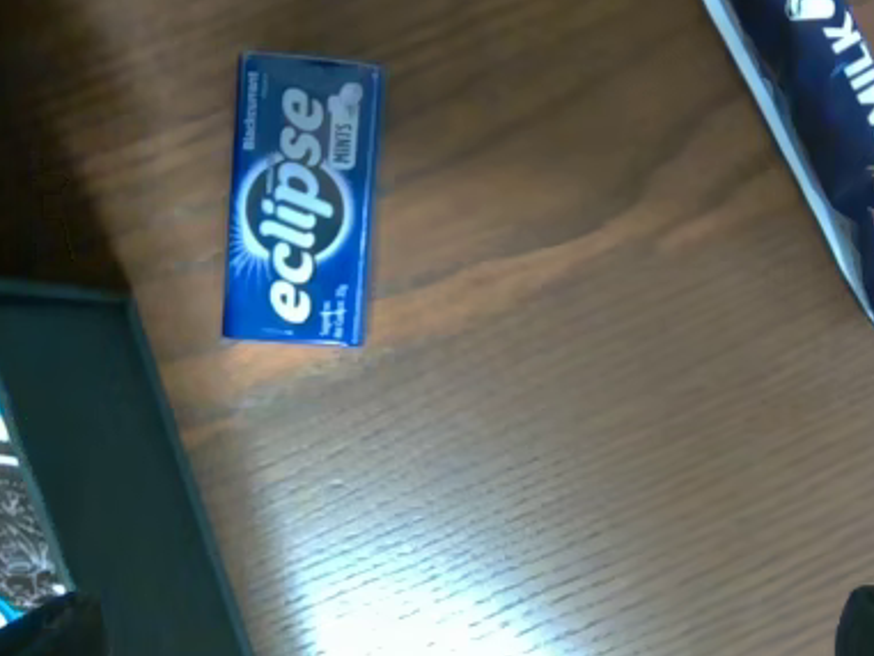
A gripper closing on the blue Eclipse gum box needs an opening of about 3.8 cm.
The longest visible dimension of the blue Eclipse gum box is 7.6 cm.
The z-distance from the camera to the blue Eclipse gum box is 20.0 cm.
